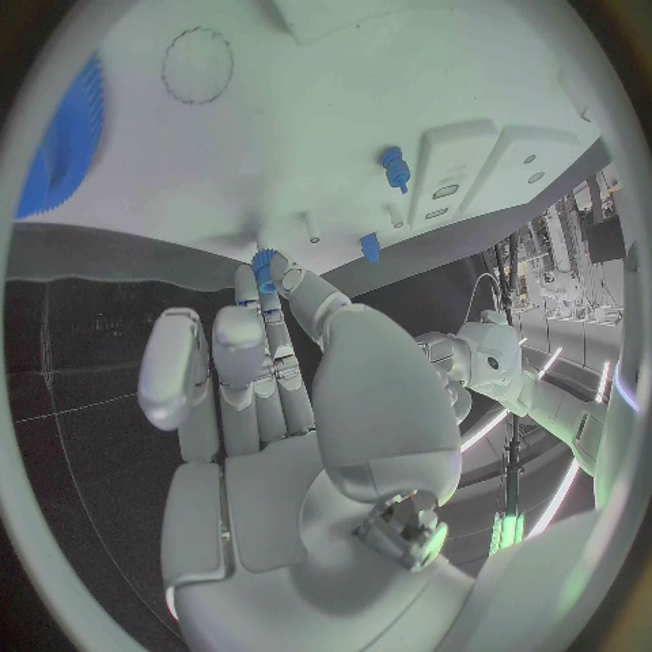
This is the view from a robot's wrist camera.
Query: Which has the lower depth value, the point at (201,238) or the point at (258,173)?
Result: point at (258,173)
Query: Farther one, the point at (269,196) or the point at (315,148)?
Result: point at (269,196)
Query: Distance of the point at (454,194) from camera < 26 cm? (Y/N)
Result: Y.
Query: Camera-to-point at (447,155) range? Give it in cm.
Result: 8.0
Query: what is distance of the point at (205,265) to the camera
Give it in cm.
Result: 15.1
